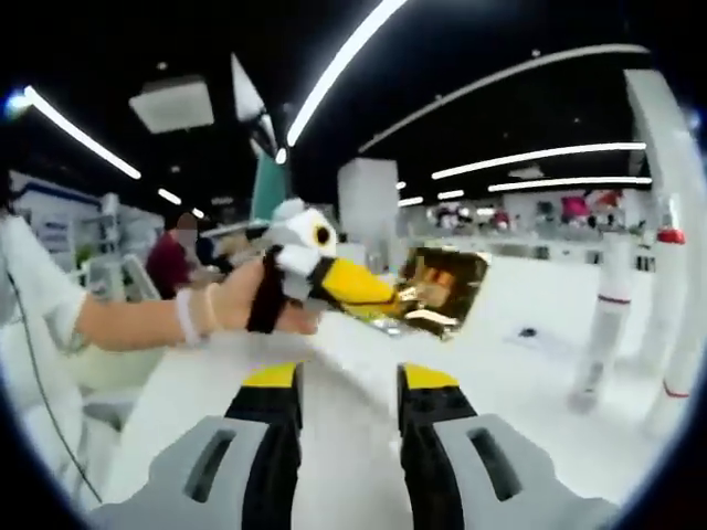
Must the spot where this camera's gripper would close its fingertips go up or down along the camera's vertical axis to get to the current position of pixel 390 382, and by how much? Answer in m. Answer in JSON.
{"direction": "down", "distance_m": 0.046}

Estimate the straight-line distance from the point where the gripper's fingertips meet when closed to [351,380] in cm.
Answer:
7.7

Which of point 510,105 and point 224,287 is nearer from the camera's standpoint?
point 224,287

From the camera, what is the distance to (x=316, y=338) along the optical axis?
0.280 m

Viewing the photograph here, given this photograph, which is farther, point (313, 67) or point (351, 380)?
point (313, 67)

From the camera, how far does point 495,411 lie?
0.388 feet

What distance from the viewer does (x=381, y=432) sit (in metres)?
0.123

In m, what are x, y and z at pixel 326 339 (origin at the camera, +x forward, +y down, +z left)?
(0.275, 0.093, 0.031)

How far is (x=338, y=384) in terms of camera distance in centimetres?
18.1

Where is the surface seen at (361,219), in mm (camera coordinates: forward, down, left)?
(4336, -826, -184)

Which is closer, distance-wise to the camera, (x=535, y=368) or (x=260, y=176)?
(x=535, y=368)

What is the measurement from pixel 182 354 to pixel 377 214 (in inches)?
168.39

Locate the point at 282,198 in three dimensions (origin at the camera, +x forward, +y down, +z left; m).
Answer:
(0.900, -0.265, 0.283)

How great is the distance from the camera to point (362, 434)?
0.122m

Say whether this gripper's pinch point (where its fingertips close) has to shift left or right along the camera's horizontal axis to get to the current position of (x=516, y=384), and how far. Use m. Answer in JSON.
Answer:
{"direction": "right", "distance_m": 0.125}

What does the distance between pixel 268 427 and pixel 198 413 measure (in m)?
0.137

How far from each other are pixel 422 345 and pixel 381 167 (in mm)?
4522

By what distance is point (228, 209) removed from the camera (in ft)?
13.965

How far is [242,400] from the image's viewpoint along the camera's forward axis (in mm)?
67

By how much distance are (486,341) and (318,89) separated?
2822mm

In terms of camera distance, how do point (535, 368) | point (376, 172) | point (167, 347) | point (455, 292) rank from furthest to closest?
1. point (376, 172)
2. point (167, 347)
3. point (535, 368)
4. point (455, 292)

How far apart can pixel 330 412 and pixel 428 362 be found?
0.107 meters

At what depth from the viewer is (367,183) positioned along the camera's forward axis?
4310 mm

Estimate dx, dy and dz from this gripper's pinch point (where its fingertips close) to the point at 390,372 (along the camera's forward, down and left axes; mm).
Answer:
(68, 44, -24)

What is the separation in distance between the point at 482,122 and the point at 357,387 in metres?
4.108

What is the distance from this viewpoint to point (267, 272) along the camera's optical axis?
0.725 ft

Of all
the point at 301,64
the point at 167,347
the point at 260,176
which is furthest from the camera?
the point at 301,64
